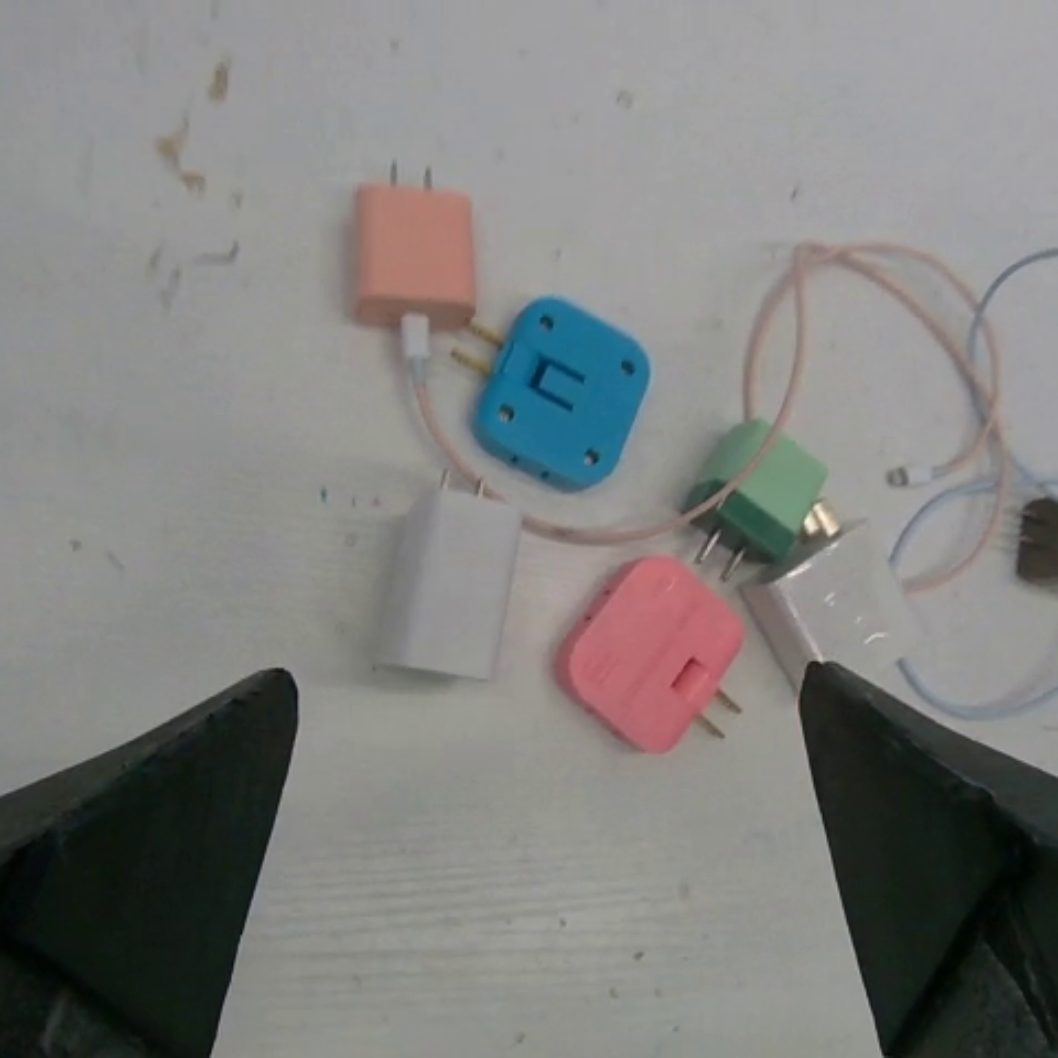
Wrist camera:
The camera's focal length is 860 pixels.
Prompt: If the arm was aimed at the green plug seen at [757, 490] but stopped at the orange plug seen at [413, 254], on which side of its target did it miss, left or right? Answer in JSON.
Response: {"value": "left"}

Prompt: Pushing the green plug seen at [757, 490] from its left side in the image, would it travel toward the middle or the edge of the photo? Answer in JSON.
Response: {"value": "the edge"}

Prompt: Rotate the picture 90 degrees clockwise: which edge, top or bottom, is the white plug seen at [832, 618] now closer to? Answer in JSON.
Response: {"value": "bottom"}

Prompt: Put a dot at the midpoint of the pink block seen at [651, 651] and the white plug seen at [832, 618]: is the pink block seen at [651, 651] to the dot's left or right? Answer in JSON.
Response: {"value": "left"}

